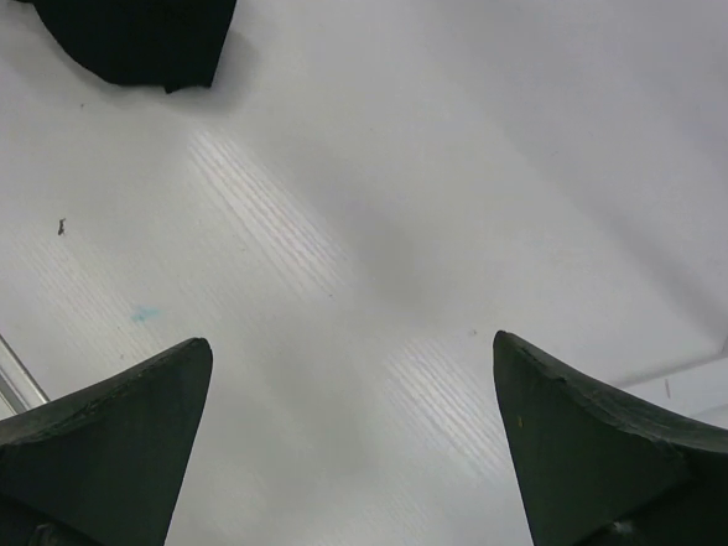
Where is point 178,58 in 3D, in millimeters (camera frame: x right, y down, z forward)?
(-123, -143, 328)

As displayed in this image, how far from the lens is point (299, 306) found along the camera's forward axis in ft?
1.09

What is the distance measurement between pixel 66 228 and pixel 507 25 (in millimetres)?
365

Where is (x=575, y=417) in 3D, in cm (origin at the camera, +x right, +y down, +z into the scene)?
(4.0, 2.7, 9.1)

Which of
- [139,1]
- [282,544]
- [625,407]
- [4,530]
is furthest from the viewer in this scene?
[139,1]

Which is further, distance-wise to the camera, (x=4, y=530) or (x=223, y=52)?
(x=223, y=52)

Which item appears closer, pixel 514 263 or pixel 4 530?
pixel 4 530

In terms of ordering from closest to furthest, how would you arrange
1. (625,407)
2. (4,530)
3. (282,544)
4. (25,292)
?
(4,530), (625,407), (282,544), (25,292)

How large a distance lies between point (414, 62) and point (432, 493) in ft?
1.02

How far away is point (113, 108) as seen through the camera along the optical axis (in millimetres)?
356

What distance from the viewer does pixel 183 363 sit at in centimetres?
12.8

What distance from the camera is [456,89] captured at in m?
0.38

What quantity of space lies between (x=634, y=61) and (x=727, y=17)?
0.10 meters

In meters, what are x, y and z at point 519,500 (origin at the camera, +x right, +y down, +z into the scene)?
(0.100, 0.147, 0.310)

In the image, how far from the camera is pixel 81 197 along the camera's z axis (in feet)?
1.11

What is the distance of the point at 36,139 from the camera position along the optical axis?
348mm

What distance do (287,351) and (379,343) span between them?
6.1cm

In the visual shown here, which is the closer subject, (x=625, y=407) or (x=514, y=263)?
(x=625, y=407)

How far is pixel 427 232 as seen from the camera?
349mm

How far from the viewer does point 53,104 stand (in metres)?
0.35

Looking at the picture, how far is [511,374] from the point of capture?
0.13 meters

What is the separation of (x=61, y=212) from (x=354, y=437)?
252 millimetres

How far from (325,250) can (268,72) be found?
0.15m
